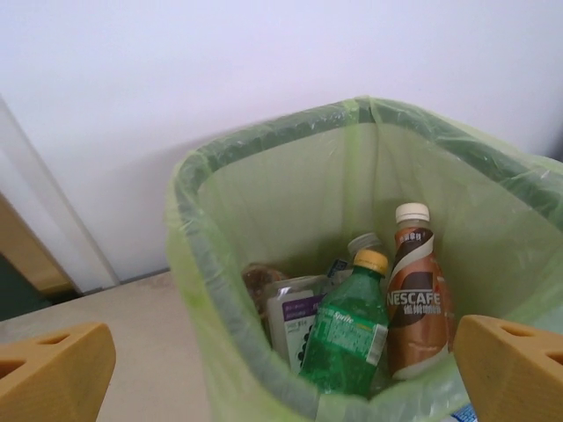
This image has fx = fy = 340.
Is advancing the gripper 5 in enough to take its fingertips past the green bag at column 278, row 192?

nope

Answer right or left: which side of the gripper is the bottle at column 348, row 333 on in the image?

right

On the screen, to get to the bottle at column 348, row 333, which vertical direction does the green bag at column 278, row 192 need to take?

down

